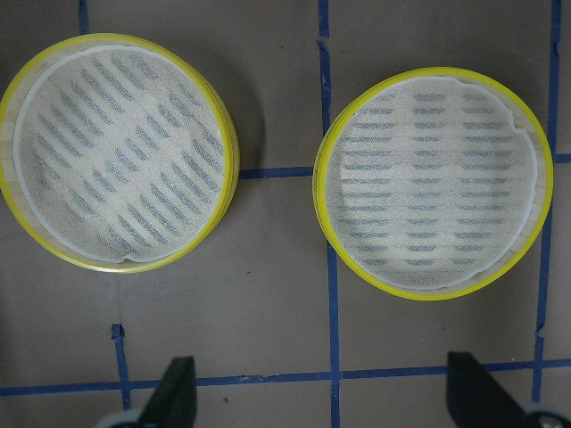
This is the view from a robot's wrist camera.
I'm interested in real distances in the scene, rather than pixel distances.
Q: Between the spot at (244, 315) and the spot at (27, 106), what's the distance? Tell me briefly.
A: They're about 30.4 cm apart.
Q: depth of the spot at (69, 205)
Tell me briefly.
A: Roughly 42.0 cm from the viewpoint.
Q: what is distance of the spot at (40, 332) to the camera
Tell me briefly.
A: 47.1 cm or so.
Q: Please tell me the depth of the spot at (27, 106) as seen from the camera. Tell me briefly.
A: Depth: 39.3 cm.
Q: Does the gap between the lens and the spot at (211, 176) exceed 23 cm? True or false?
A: true
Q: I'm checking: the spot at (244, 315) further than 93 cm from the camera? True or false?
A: false
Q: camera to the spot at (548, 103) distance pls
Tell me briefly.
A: Estimated at 43.5 cm.
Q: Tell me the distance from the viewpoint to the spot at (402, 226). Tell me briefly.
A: 42.8 cm or so.
